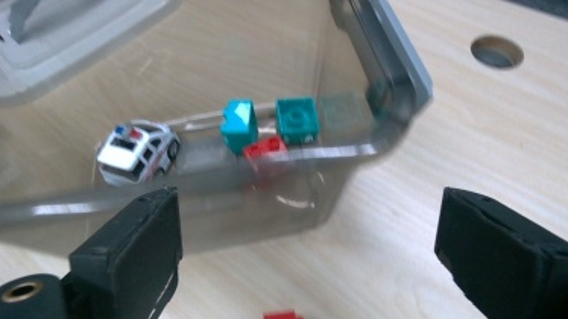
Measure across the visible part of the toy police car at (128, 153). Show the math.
Real size ≈ 6.4 cm
Edge pixels: (99, 164), (178, 137)
Size in pixels = √((178 − 99)² + (164 − 137)²) = 83 px
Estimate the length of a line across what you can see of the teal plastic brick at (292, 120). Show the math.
Real size ≈ 3.4 cm
Edge pixels: (277, 120), (318, 120)
Size in pixels = 318 − 277 = 41 px
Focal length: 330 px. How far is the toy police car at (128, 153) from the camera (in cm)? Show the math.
Depth = focal length × real size / size in pixels = 330 × 6.4 / 83 = 25.4 cm
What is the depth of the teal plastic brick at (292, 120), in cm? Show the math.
Depth = focal length × real size / size in pixels = 330 × 3.4 / 41 = 27.4 cm
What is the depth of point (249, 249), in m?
0.247
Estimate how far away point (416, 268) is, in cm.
23.5
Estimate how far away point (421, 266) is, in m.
0.235
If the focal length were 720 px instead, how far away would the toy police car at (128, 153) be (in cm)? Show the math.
Depth = focal length × real size / size in pixels = 720 × 6.4 / 83 = 55.5 cm
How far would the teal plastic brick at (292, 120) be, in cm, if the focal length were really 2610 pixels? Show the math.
Depth = focal length × real size / size in pixels = 2610 × 3.4 / 41 = 216.4 cm
